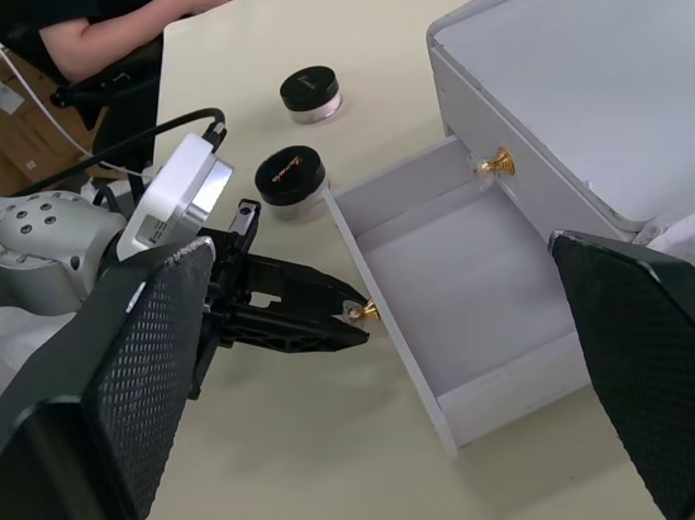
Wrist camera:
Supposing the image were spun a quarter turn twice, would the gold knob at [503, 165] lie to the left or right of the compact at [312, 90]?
Left.

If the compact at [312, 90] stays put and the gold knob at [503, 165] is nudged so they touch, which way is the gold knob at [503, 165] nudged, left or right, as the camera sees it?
Left.

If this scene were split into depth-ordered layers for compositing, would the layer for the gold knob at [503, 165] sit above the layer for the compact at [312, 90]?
Yes.

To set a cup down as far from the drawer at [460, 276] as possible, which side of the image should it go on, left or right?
Left.

